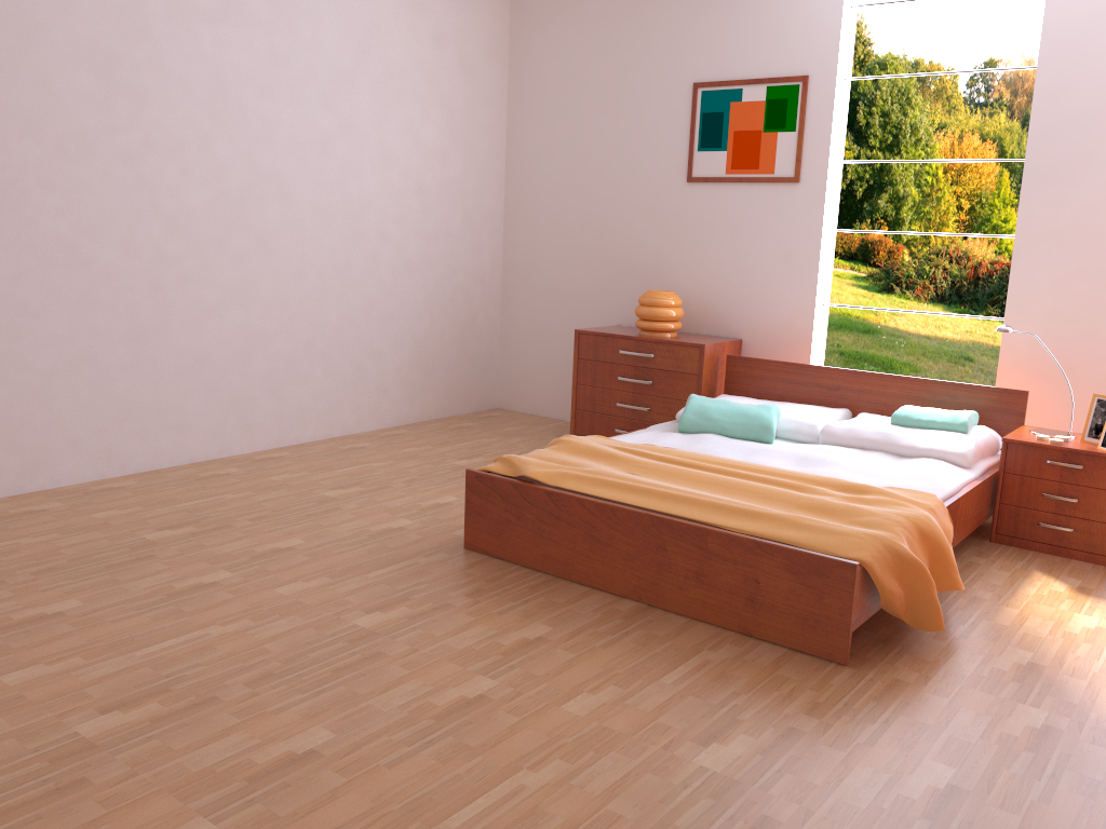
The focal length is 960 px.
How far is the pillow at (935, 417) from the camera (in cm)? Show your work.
Opposite edges: (891, 415), (978, 422)
Real size ~ 37.4 cm
Size in pixels = sqrt((978 - 891)**2 + (422 - 415)**2) = 87 px
Depth = focal length * real size / size in pixels = 960 * 37.4 / 87 = 412.7 cm
